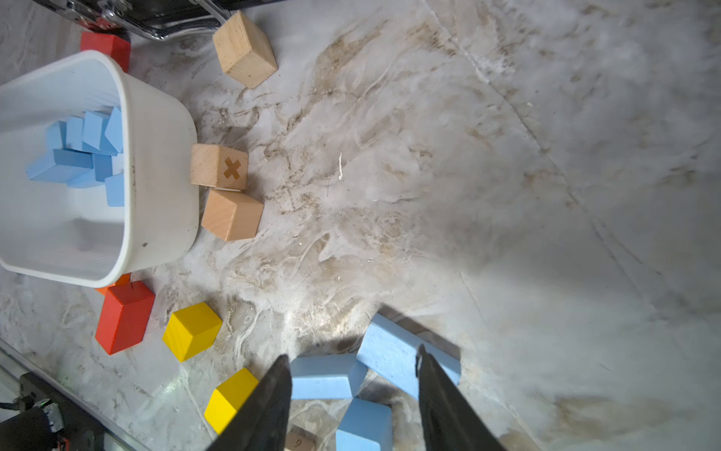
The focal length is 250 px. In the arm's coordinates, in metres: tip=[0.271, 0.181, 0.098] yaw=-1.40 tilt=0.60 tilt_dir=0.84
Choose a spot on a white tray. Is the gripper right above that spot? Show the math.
White tray: at (156, 175)
Where the gripper would land: (404, 303)
Offset right in the picture ≈ -0.175 m
Offset up in the picture ≈ 0.082 m
Picture right, in the arm's axes = (cos(yaw), sin(yaw)) = (cos(-1.40), sin(-1.40)) = (0.170, -0.985)
Picture up, in the arm's axes = (-sin(yaw), cos(yaw)) = (0.985, 0.170)
Move = offset right × picture right + offset up × picture up = -0.175 × (0.170, -0.985) + 0.082 × (0.985, 0.170) = (0.051, 0.186) m
Goal = tip + move = (0.271, 0.181) + (0.051, 0.186) = (0.322, 0.367) m
Length of the move = √(0.051² + 0.186²) = 0.193 m
Lined up (within 0.02 m)? 0.193 ≥ 0.02, so no
